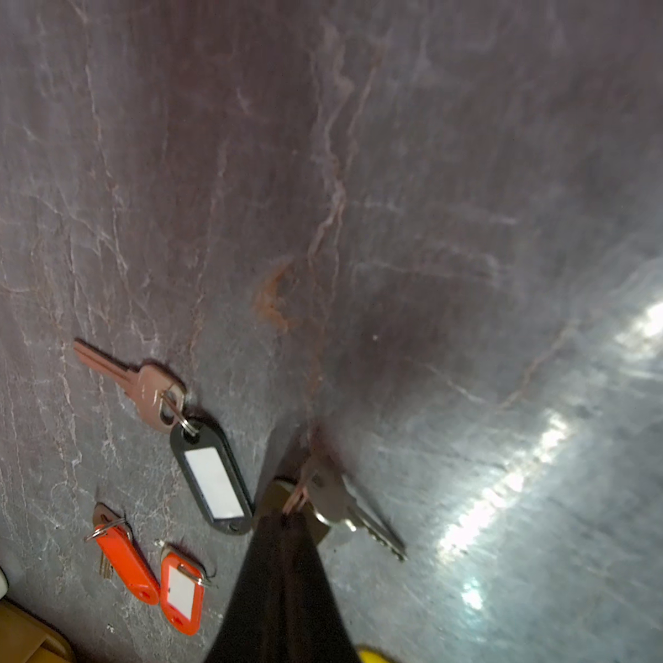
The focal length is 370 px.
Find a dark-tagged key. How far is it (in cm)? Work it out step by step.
Position in the image: (202, 452)
Edges: (186, 417), (241, 533)
Apparent size = sqrt((241 - 186)^2 + (533 - 417)^2) = 128 px
Actual size: about 4.8 cm
Depth = focal length * actual size / apparent size = 370 * 4.8 / 128 = 13.9 cm
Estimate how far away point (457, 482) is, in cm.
10.0
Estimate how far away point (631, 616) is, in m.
0.092
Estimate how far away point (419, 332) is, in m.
0.091
